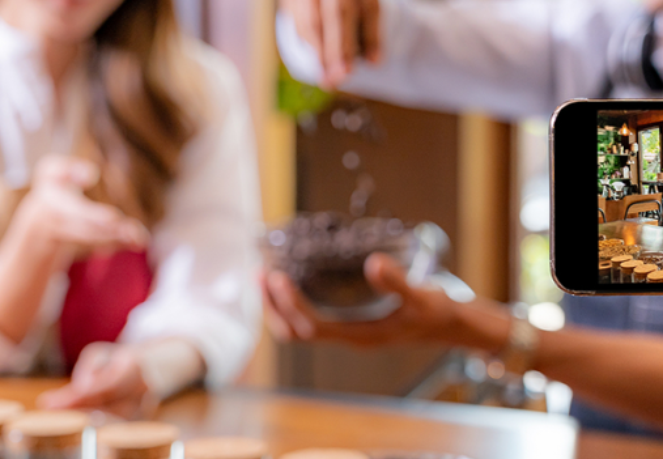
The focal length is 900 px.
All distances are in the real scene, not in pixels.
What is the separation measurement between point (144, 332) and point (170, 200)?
30cm

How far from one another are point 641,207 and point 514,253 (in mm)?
2090

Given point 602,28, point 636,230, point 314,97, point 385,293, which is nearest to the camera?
point 636,230

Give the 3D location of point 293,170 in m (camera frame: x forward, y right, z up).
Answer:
(2.21, -0.09, 0.14)

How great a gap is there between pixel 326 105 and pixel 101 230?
952 mm

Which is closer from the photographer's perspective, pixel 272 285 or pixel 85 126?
pixel 272 285

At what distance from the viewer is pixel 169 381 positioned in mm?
1261

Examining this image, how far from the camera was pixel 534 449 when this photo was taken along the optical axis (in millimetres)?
1018

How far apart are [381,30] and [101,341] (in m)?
0.75

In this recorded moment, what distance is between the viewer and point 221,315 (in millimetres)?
1560

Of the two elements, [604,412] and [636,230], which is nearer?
[636,230]

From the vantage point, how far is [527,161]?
2.47 m

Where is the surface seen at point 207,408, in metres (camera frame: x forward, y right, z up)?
(1.21, -0.16, -0.24)

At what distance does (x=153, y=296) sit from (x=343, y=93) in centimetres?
76

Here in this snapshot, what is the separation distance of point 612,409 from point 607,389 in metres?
0.05

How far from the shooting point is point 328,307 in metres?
1.13

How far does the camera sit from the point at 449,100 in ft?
4.96

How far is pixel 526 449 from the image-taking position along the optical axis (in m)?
1.02

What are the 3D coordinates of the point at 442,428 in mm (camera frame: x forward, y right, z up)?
(1107, 135, -241)

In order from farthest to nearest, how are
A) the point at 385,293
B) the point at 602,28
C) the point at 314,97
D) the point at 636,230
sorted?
the point at 314,97 > the point at 602,28 > the point at 385,293 > the point at 636,230

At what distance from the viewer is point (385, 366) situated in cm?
229

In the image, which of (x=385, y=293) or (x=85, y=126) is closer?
(x=385, y=293)

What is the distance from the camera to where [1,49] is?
1601mm
